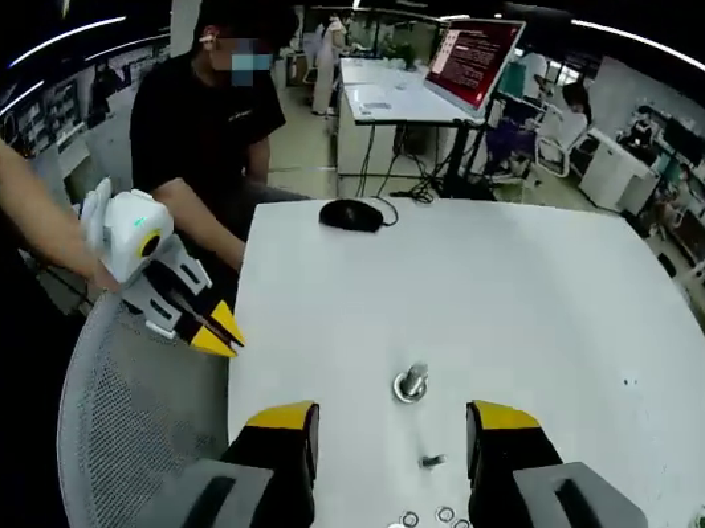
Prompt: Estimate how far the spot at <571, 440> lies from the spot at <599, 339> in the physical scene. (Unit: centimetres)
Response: Just about 20.5 centimetres.

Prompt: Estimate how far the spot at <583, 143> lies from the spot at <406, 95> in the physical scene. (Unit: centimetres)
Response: Just about 325.3 centimetres.

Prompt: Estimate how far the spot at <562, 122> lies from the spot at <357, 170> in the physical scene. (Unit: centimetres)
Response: Just about 174.9 centimetres.

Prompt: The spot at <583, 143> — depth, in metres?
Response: 2.247 metres, roughly.

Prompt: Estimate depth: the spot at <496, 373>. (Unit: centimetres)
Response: 30.5 centimetres from the camera.

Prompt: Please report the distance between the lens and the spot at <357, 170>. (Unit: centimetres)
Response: Somewhere near 227.8 centimetres.

